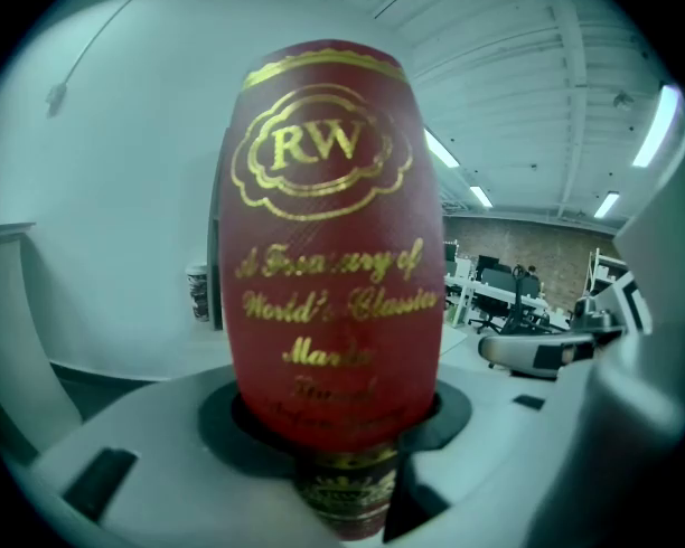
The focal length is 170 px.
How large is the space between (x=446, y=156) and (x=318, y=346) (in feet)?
9.145

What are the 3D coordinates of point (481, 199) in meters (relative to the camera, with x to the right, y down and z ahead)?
(3.074, -1.621, 2.930)

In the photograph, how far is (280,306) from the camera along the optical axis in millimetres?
45

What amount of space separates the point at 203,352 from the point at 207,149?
616 millimetres

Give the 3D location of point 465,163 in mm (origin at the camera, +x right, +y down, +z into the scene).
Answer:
(2250, -2001, 2362)

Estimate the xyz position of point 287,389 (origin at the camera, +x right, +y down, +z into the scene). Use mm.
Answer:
(-18, 38, 47)

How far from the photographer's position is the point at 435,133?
1837 mm

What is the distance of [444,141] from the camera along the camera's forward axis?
1951mm

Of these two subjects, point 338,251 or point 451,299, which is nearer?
point 338,251

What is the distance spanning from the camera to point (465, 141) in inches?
70.33

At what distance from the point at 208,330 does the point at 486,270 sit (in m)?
2.902

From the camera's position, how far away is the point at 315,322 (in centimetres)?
4.4

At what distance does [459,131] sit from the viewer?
64.08 inches

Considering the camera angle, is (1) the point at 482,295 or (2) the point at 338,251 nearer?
(2) the point at 338,251

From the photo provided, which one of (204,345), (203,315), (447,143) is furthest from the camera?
(447,143)

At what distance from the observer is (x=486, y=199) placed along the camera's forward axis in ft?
9.334

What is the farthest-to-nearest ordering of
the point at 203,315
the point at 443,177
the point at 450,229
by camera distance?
the point at 450,229 → the point at 443,177 → the point at 203,315

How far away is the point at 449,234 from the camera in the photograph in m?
4.340

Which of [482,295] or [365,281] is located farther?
[482,295]

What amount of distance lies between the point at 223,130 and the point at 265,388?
730 mm

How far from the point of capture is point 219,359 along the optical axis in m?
0.322

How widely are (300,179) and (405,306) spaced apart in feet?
0.158

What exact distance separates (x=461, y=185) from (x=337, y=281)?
14.752 ft
